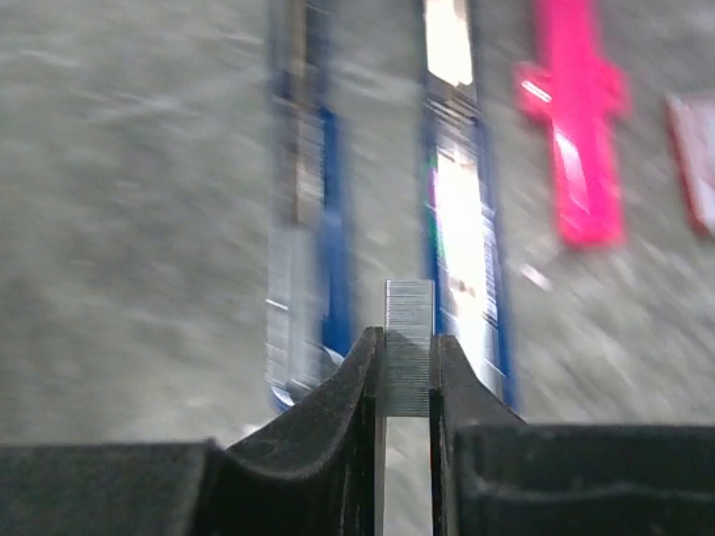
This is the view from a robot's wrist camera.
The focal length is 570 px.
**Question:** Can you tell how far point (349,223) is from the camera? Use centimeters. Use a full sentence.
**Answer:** In this image, the depth of point (349,223) is roughly 27.6 cm.

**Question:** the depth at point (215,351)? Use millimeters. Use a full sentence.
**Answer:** Looking through the camera, point (215,351) is about 267 mm away.

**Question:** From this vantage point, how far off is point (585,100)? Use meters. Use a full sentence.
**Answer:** Along the camera's viewing axis, point (585,100) is 0.256 m out.

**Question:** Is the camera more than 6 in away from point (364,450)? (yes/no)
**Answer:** No

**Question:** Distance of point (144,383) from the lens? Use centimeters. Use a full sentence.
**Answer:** From the lens, point (144,383) is about 26.9 cm away.

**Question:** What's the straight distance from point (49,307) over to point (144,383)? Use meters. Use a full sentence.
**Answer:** The vector from point (49,307) to point (144,383) has a length of 0.064 m.

